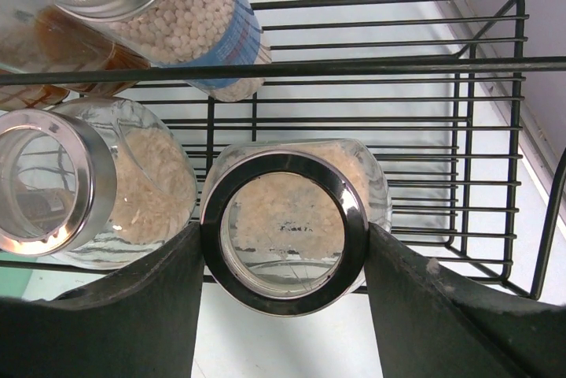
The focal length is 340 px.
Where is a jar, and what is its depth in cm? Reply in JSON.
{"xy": [82, 183], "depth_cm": 14.9}
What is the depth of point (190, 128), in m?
0.391
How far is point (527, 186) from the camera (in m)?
0.347
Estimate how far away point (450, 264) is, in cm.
36.0
